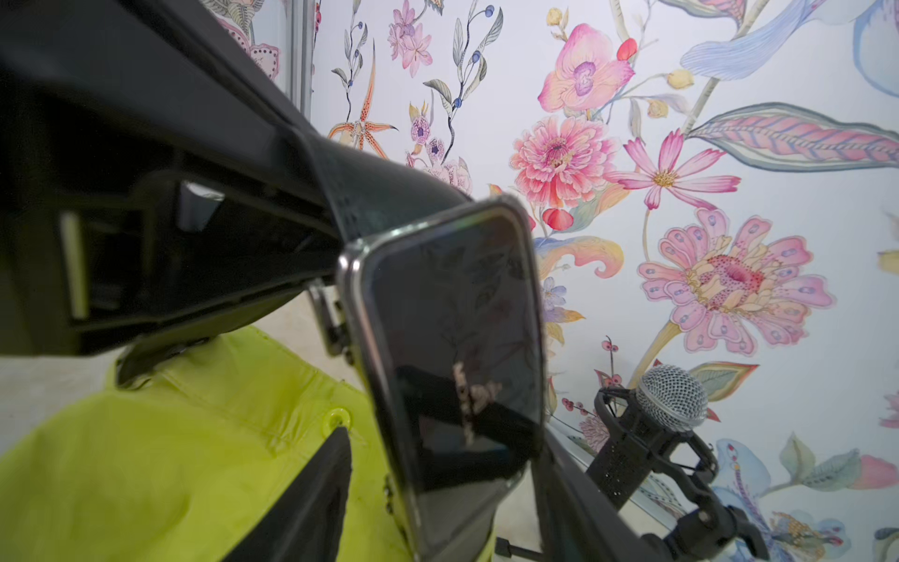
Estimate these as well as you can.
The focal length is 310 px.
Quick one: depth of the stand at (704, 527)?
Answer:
21.3 centimetres from the camera.
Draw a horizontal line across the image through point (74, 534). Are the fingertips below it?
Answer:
No.
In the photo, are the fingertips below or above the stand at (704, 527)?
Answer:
In the photo, the fingertips are above the stand at (704, 527).
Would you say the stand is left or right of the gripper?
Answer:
Hmm, right.
